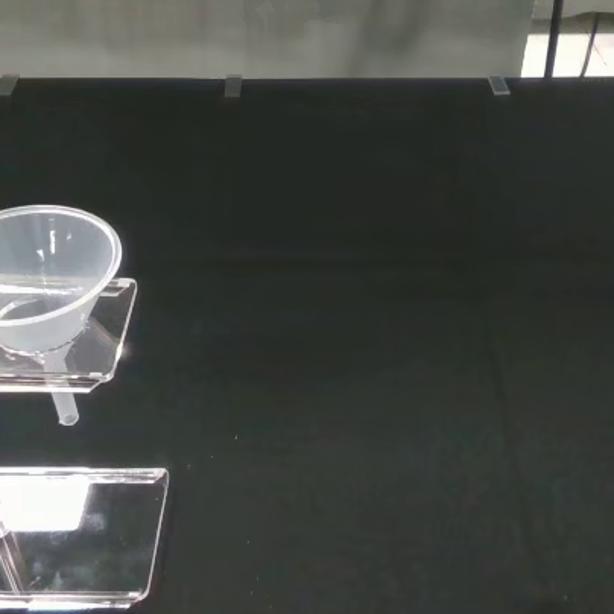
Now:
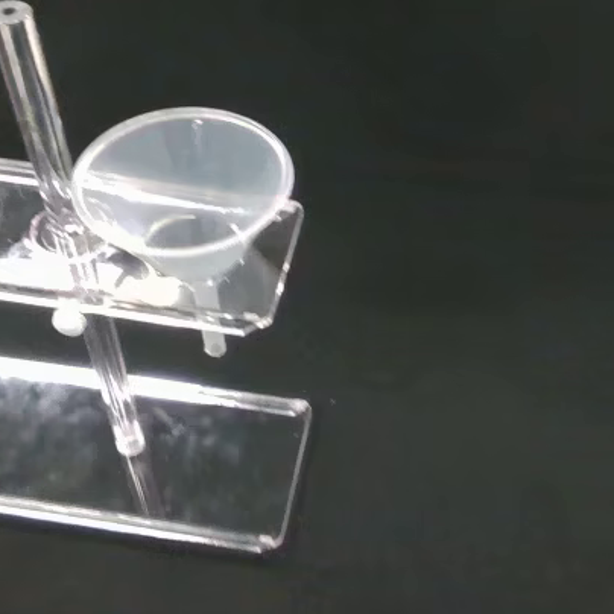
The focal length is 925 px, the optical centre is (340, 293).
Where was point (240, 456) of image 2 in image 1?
[105, 525]
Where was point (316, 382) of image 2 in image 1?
[174, 449]
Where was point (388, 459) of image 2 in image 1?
[242, 511]
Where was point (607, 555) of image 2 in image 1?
[439, 566]
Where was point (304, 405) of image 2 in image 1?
[162, 471]
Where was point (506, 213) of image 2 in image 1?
[335, 288]
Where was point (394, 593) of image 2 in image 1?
out of view
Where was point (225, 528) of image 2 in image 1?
[93, 590]
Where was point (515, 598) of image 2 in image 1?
[362, 613]
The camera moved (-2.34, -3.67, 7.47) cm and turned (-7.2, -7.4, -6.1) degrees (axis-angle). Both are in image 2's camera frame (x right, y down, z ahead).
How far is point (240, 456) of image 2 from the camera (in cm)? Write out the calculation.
Match in image 1: (105, 525)
Lens distortion: small
Without the rotation = (105, 525) rotated by (7.2, 7.4, 6.1) degrees = (216, 382)
Parallax in y = 382 - 456 = -74 px
Pixels from centre = 382 - 293 = 89 px
Depth = (focal length * move down - pixels from centre * move ahead) / parallax = (925 * (-3.67) - 89 * 7.47) / (-74) = (-3394.75 - 664.83) / (-74) = -4059.58 / (-74) = 54.9 cm
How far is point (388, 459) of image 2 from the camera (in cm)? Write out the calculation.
Match in image 1: (242, 511)
Lens distortion: small
Without the rotation = (242, 511) rotated by (7.2, 7.4, 6.1) degrees = (347, 385)
Parallax in y = 385 - 459 = -74 px
Pixels from centre = 385 - 293 = 92 px
Depth = (focal length * move down - pixels from centre * move ahead) / parallax = (925 * (-3.67) - 92 * 7.47) / (-74) = (-3394.75 - 687.24) / (-74) = -4081.99 / (-74) = 55.2 cm
